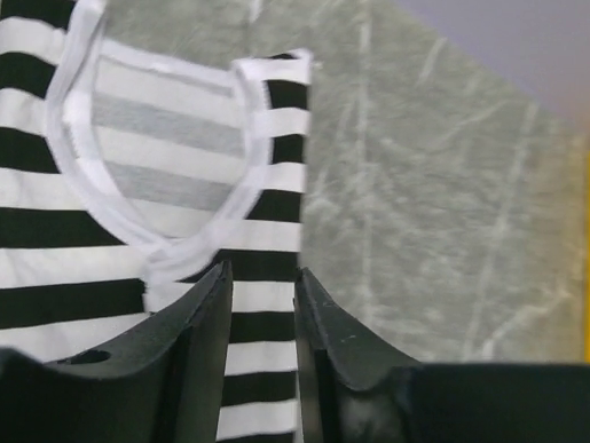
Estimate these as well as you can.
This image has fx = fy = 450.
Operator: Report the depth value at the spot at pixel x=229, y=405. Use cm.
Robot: 28
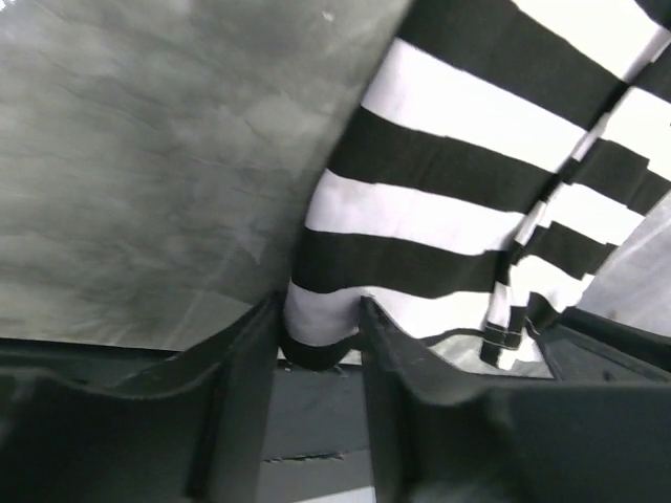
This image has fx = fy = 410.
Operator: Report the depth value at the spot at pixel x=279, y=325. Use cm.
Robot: 15
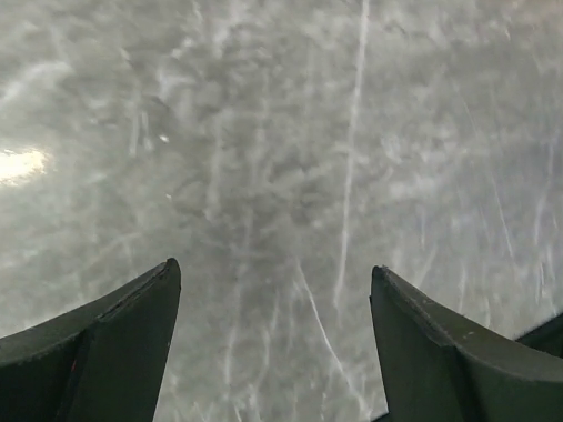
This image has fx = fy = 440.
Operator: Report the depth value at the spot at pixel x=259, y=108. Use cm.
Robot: 31
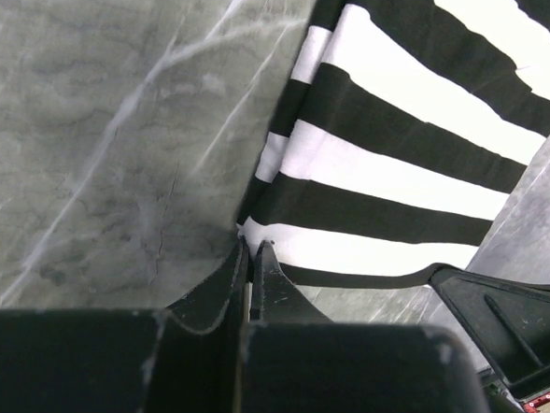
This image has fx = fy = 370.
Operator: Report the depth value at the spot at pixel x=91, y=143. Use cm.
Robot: 10
